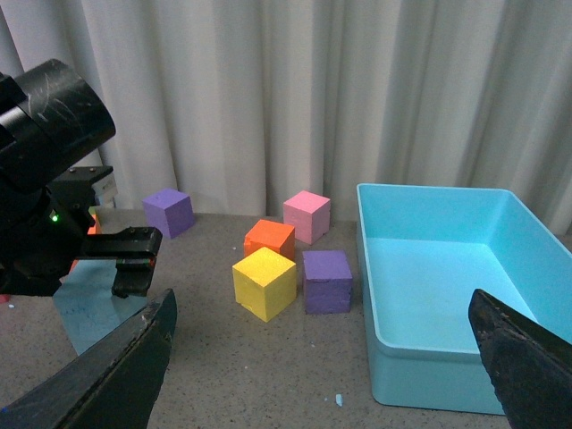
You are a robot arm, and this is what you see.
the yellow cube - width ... 0.09 meters
